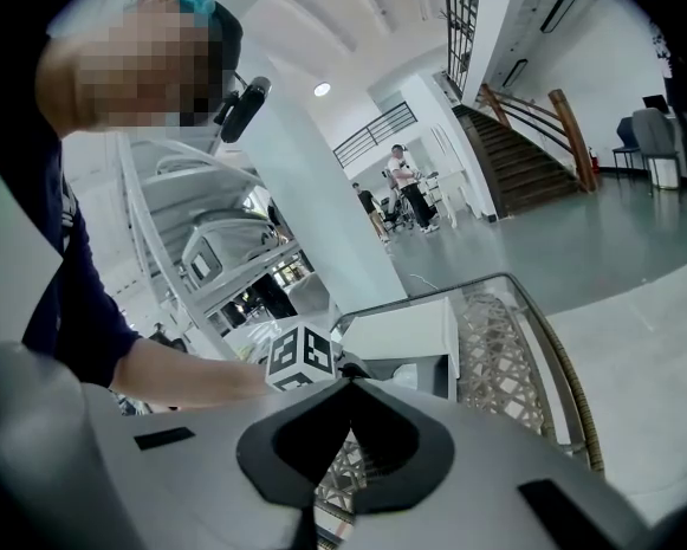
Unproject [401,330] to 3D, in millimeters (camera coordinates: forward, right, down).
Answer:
(327, 113, 108)

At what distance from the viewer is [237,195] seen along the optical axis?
2.828ft

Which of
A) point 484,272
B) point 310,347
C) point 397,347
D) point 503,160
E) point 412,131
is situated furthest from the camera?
point 412,131

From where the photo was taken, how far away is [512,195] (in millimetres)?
1624

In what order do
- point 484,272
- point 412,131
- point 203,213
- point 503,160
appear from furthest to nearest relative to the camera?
1. point 412,131
2. point 503,160
3. point 484,272
4. point 203,213

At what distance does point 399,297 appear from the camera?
0.788 meters

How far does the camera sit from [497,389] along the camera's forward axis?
0.181 m

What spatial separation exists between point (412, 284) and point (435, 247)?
85.1 cm

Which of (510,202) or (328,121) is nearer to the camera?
(510,202)

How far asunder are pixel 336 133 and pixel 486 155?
4.988 metres

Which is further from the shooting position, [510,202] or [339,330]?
[510,202]

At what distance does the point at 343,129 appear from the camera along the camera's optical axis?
4.756 m

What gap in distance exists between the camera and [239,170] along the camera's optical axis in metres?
0.604

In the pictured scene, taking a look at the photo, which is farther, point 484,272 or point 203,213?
point 484,272

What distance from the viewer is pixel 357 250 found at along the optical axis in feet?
2.019

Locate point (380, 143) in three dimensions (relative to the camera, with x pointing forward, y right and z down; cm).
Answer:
(465.3, 104.0, -395.5)

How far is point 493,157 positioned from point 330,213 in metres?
3.172

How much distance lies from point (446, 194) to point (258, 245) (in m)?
2.542

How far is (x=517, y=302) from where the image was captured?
0.942ft

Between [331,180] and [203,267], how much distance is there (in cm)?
56.3

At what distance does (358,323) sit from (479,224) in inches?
94.85

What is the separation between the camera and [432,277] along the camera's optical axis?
4.789ft

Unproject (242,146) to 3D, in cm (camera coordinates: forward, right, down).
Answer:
(58.4, -40.4, -51.4)
